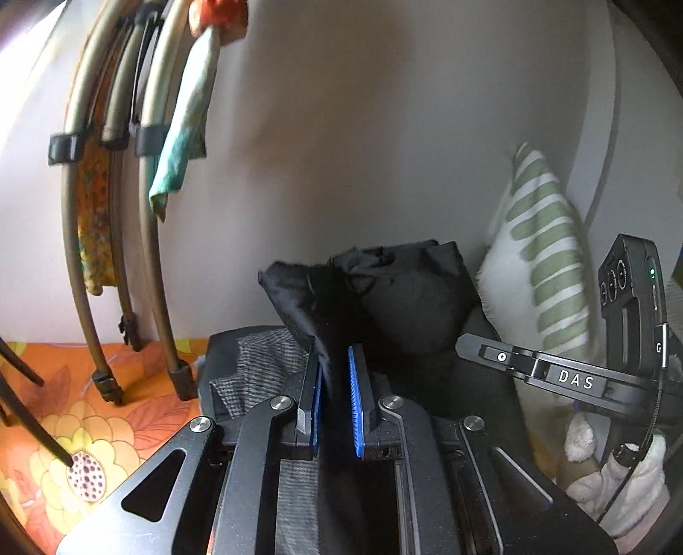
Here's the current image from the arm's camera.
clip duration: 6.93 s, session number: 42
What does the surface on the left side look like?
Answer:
It is an orange surface with a floral pattern.
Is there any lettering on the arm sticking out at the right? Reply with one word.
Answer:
Yes
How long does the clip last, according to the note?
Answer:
6.93 s
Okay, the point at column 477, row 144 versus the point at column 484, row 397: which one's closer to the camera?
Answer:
The point at column 484, row 397 is closer.
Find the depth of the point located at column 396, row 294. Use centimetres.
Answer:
Estimated at 15.6 cm.
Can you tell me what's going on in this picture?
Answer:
A black two-jawed gripper is positioned at a piece of black fabric, with a grey checked cloth, a green-and-white striped cushion and some curved metal tubes around it.
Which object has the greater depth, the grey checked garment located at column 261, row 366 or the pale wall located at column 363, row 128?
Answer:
Probably the pale wall.
